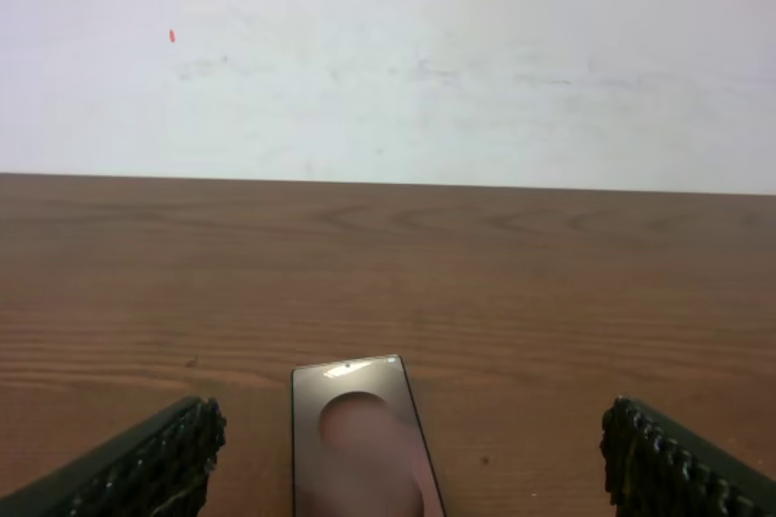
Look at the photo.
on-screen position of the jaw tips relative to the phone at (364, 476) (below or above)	above
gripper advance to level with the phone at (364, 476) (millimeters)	111
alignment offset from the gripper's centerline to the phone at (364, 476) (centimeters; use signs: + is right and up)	[-2.8, -15.3]
